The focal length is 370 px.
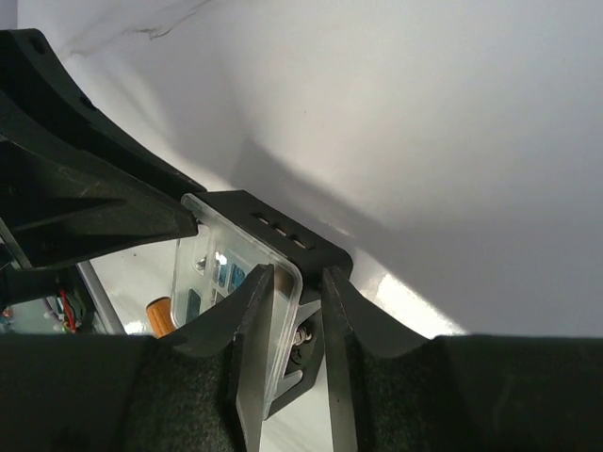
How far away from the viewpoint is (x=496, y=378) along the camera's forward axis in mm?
31

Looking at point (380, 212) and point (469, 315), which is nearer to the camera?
point (469, 315)

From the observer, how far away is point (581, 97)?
0.338 ft

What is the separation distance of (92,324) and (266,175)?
36.7 cm

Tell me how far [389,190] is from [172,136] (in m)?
0.175

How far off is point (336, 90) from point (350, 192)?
44mm

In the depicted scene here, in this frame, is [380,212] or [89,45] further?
[89,45]

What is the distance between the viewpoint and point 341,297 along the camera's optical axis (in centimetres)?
10.5

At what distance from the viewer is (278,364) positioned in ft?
0.512

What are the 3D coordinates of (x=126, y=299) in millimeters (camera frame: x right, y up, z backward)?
(-174, -70, -360)

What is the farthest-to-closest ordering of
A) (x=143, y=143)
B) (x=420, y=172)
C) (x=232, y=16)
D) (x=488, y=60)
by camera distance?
(x=143, y=143) → (x=232, y=16) → (x=420, y=172) → (x=488, y=60)

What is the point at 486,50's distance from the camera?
4.63 inches

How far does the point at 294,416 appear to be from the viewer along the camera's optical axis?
20.8 centimetres

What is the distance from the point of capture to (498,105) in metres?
0.117

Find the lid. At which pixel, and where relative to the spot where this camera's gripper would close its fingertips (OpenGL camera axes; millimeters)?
[212, 259], offset (-39, 3, -31)

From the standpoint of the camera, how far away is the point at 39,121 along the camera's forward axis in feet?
0.597

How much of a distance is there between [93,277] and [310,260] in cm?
37.7

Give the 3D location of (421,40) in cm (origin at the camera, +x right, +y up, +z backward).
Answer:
(4.2, 6.7, -13.1)
